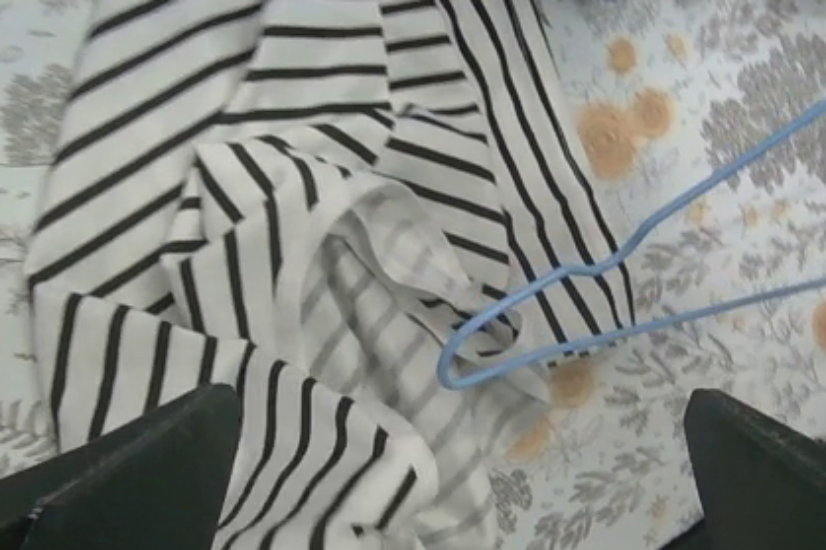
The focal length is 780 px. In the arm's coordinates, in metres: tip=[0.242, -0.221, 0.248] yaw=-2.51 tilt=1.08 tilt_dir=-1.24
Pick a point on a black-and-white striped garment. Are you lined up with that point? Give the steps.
Black-and-white striped garment: pixel (314, 162)
Spot straight below the gripper: (221, 404)
Error right in the image ≈ 0.025 m
Error up in the image ≈ 0.103 m
Image right, in the arm's axes = (cos(yaw), sin(yaw)) = (cos(-2.51), sin(-2.51)) = (-0.807, -0.590)
Image up, in the arm's axes = (-sin(yaw), cos(yaw)) = (0.590, -0.807)
Move = error right * image right + error up * image up = 0.025 * (-0.807, -0.590) + 0.103 * (0.590, -0.807) = (0.041, -0.098) m
Target = tip + move = (0.242, -0.221) + (0.041, -0.098) = (0.283, -0.319) m
Distance to move = sqrt(0.041^2 + (-0.098)^2) = 0.106 m
Lined up (within 0.02 m)? 0.106 >= 0.02, so no
